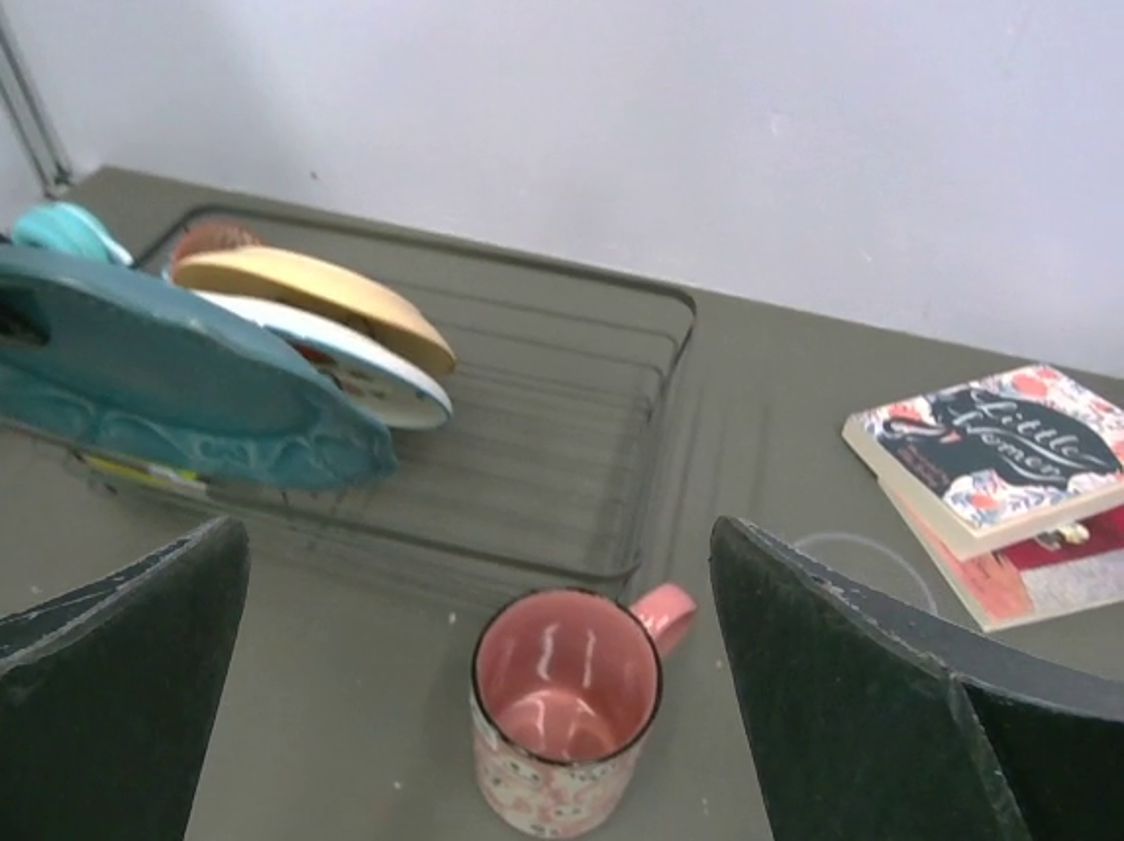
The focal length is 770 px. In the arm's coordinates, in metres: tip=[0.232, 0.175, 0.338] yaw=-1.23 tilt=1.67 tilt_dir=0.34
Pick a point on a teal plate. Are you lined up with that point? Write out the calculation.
Teal plate: pixel (148, 373)
Going straight down, the gripper lands: below the image
Gap right in the image ≈ -0.128 m
Gap up in the image ≈ 0.129 m
Image right, in the arm's axes = (cos(yaw), sin(yaw)) = (cos(-1.23), sin(-1.23)) = (0.334, -0.942)
Image up, in the arm's axes = (-sin(yaw), cos(yaw)) = (0.942, 0.334)
Move = gap right · image right + gap up · image up = -0.128 · (0.334, -0.942) + 0.129 · (0.942, 0.334) = (0.079, 0.164) m
Goal = tip + move = (0.232, 0.175) + (0.079, 0.164) = (0.311, 0.339) m
Length of the move = √(0.079² + 0.164²) = 0.182 m
Lined up (within 0.02 m)? 0.182 ≥ 0.02, so no
